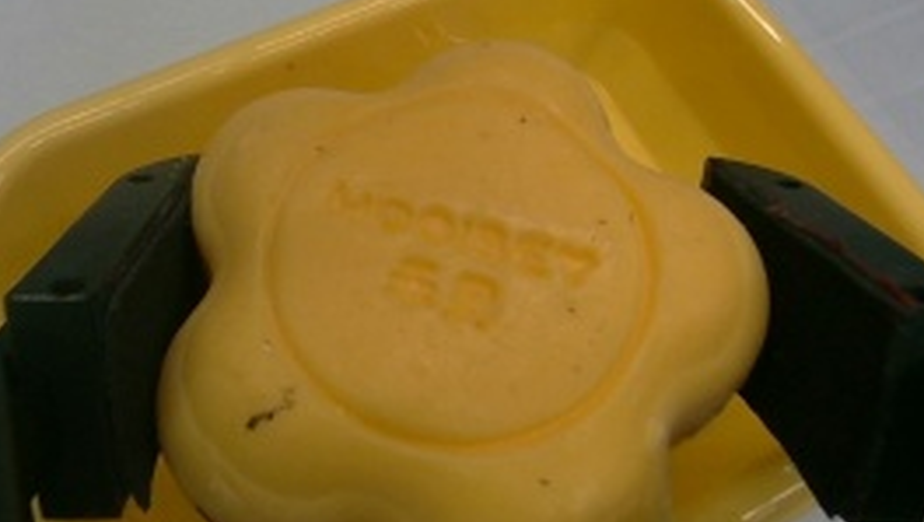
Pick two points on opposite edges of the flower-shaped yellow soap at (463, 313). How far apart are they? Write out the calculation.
True size: about 4.7 cm
Edge pixels: (212, 271), (751, 361)
Size in pixels = sqrt((751 - 212)^2 + (361 - 271)^2) = 546 px
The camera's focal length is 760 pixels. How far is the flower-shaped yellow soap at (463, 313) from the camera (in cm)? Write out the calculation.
Depth = focal length * true size / size in pixels = 760 * 4.7 / 546 = 6.5 cm
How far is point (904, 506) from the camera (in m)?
0.069
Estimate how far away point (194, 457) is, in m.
0.059
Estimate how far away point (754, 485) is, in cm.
9.0
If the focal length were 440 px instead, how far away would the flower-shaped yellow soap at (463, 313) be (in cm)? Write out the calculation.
Depth = focal length * true size / size in pixels = 440 * 4.7 / 546 = 3.8 cm
